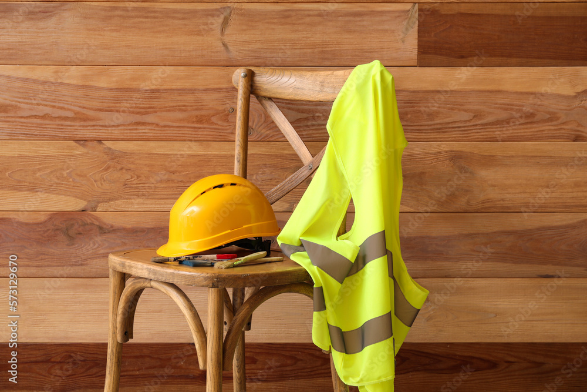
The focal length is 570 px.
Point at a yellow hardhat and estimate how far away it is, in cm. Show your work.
Pixel: (218, 215)
Endpoints: (158, 249), (267, 201)
Span in pixels = sqrt((267 - 158)**2 + (249 - 201)**2) = 119 px
True span ~ 25.9 cm
Depth = focal length * true span / span in pixels = 570 * 25.9 / 119 = 124.1 cm
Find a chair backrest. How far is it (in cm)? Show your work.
Pixel: (282, 90)
Endpoints: (269, 201), (292, 69)
Span in pixels = sqrt((292 - 269)**2 + (201 - 69)**2) = 134 px
True span ~ 35.3 cm
Depth = focal length * true span / span in pixels = 570 * 35.3 / 134 = 150.2 cm
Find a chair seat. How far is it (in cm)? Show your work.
Pixel: (208, 273)
Endpoints: (110, 264), (309, 277)
Span in pixels = sqrt((309 - 110)**2 + (277 - 264)**2) = 199 px
True span ~ 38.8 cm
Depth = focal length * true span / span in pixels = 570 * 38.8 / 199 = 111.1 cm
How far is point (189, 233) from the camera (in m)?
1.231
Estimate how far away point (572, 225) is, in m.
1.700
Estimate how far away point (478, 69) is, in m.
1.695
